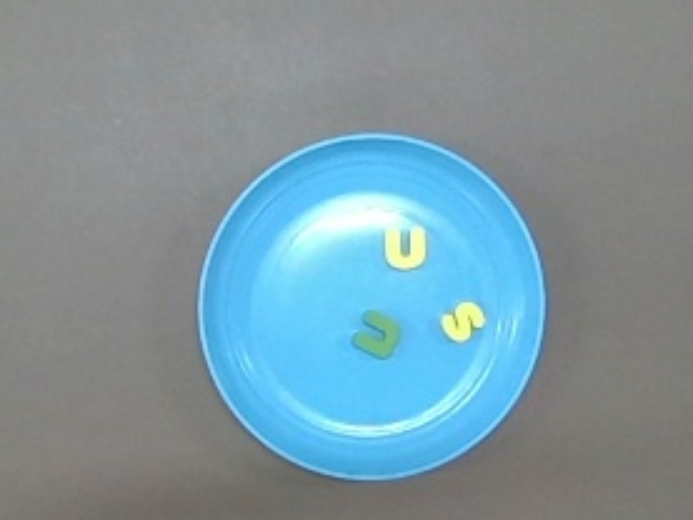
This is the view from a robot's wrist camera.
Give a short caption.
Toy letters on a blue plate

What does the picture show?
A round blue plate on a plain gray surface holds two yellow letters and one green letter.

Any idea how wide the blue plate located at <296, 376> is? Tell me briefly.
Around 19.9 cm across.

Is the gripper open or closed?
No gripper is visible

